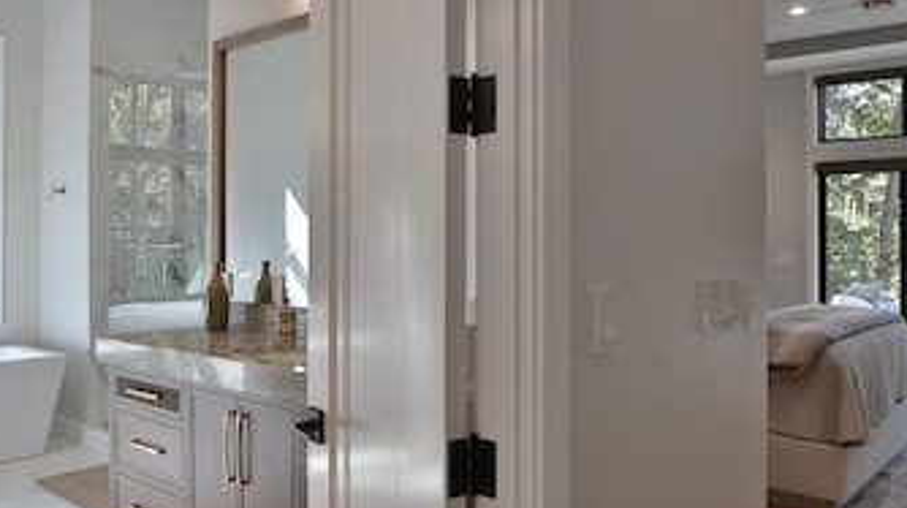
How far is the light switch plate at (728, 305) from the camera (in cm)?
190.1
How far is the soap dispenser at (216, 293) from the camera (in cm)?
336.9
